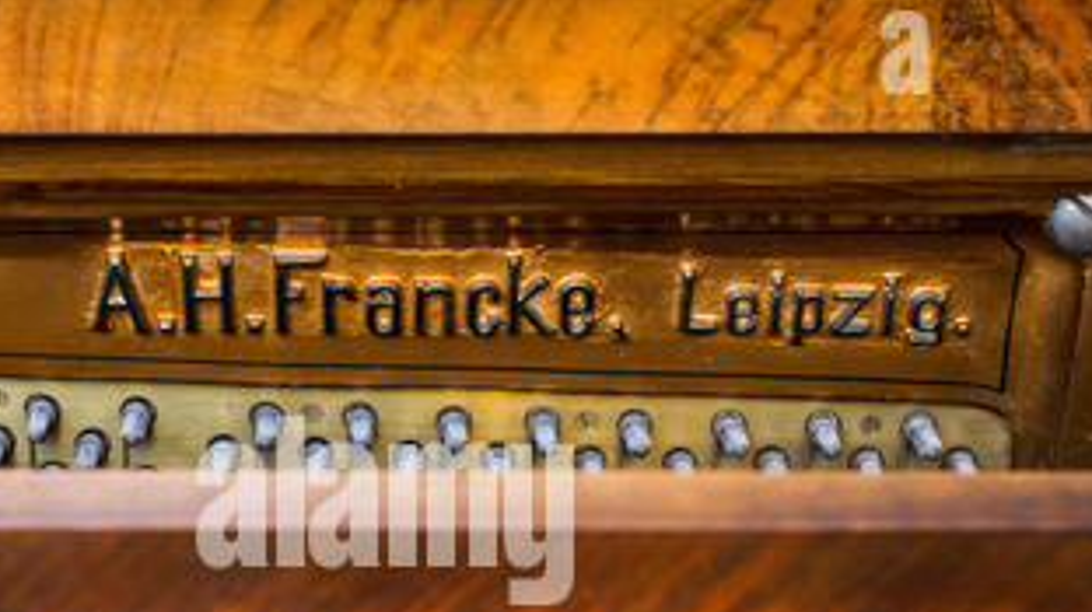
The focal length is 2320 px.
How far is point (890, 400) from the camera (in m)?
0.690
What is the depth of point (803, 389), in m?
0.691
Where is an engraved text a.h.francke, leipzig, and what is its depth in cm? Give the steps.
Location: (568, 306)
Edges: (85, 306), (1009, 306)
Size in pixels = 1009 - 85 = 924 px
Physical size: about 27.0 cm
Distance = focal length * physical size / size in pixels = 2320 * 27.0 / 924 = 67.8 cm
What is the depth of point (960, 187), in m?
0.646
